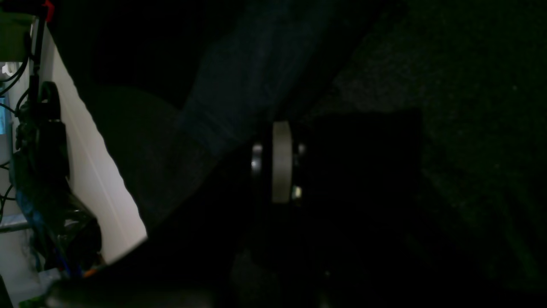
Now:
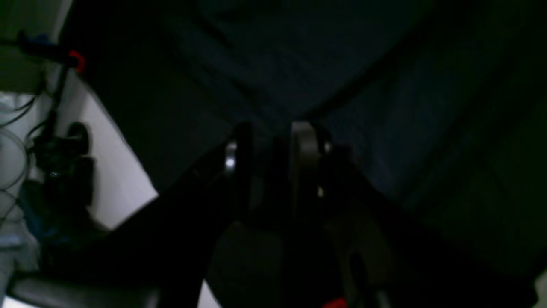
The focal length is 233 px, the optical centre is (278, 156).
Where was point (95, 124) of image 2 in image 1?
[59, 83]
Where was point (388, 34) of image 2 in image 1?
out of view
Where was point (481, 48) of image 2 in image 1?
out of view
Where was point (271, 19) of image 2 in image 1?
out of view
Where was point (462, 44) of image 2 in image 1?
out of view
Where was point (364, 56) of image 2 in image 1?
out of view
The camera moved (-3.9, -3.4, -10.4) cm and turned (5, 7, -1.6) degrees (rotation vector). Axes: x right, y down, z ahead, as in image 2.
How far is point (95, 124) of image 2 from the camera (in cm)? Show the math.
Match in image 1: (59, 83)
Lens distortion: small
Without the rotation = (59, 83) rotated by (-5, -7, 1.6) degrees = (8, 89)
Parallax in x = 8 - 95 = -87 px
Pixels from centre = 8 - 278 = -270 px
Depth = (focal length · move right - pixels from centre · move ahead) / parallax = (233 · (-3.9) - (-270) · (-10.4)) / (-87) = (-908.7 - 2808) / (-87) = -3716.7 / (-87) = 42.7 cm
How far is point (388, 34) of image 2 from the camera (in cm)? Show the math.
Match in image 1: out of view, so can't triangulate
Depth ≈ 17.0 cm
